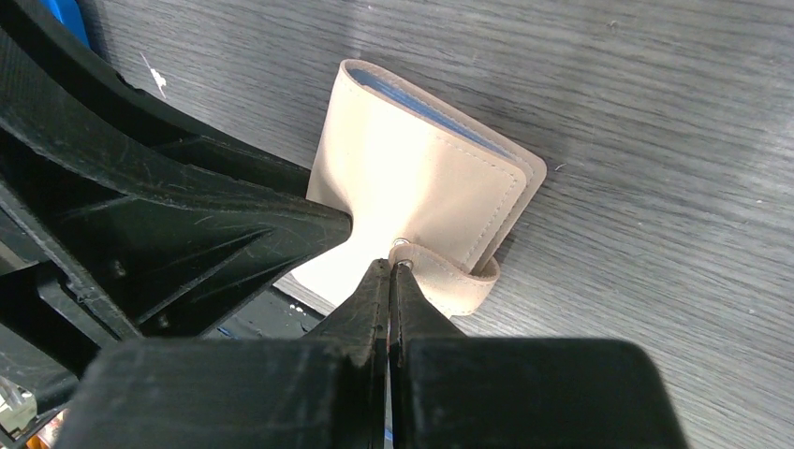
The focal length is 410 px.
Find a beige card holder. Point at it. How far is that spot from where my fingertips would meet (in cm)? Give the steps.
Where the fingertips would meet: at (390, 271), depth ≈ 14.9 cm
Beige card holder: at (433, 181), depth ≈ 13.1 cm
Forward = object depth - fingertip depth = 13.1 - 14.9 = -1.8 cm
Right of the fingertips ≈ 1.4 cm
Down from the fingertips ≈ -3.1 cm
Total distance = sqrt(forward^2 + right^2 + down^2) = sqrt((-1.8)^2 + 1.4^2 + (-3.1)^2) = 3.8 cm
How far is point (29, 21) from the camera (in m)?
0.092
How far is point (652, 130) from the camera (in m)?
0.112
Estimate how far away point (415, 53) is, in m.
0.135
